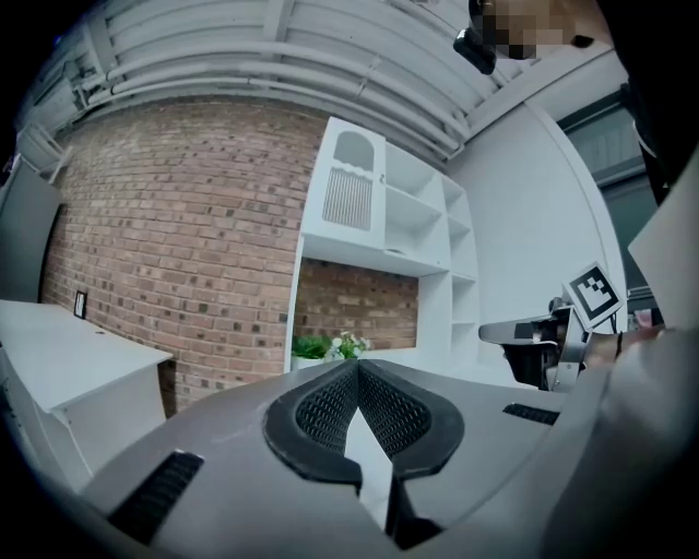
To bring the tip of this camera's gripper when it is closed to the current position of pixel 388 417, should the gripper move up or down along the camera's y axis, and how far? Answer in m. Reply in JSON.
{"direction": "down", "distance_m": 0.023}

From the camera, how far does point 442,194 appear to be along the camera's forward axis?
84.9 centimetres

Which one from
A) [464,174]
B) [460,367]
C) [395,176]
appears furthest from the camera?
[464,174]

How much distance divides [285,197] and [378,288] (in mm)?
725

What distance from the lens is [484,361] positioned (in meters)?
0.902

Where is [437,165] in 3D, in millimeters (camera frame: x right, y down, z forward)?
(897, -1206, 1453)

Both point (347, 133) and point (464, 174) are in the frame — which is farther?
point (464, 174)

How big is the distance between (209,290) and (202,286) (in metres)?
0.039

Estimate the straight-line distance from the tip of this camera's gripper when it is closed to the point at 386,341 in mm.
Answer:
881

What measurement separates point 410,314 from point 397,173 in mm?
902

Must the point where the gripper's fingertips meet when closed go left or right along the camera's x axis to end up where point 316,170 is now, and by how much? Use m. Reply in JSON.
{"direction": "left", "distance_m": 0.144}

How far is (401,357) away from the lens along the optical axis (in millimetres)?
835

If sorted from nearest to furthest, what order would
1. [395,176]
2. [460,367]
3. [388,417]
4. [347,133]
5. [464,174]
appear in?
[388,417]
[347,133]
[460,367]
[395,176]
[464,174]

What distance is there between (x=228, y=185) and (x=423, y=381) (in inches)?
42.35

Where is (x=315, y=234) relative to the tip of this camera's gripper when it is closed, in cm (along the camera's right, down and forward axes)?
(-12.8, -19.2, 39.4)

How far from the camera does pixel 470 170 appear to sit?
1217mm

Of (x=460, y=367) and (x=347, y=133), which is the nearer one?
(x=347, y=133)

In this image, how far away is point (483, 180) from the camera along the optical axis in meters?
1.094

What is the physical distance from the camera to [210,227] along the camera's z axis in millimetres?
636

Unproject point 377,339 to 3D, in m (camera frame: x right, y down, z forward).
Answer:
(0.136, 0.343, 0.894)

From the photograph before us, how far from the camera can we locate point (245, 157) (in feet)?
2.394

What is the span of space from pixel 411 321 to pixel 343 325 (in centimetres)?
45.4

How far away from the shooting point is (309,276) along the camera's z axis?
79.8cm

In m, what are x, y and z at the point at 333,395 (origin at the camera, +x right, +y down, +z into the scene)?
(-0.011, 0.064, 0.079)

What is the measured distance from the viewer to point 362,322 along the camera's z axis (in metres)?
0.872

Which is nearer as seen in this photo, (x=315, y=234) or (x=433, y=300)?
(x=315, y=234)

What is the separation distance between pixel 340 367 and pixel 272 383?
4.1 cm
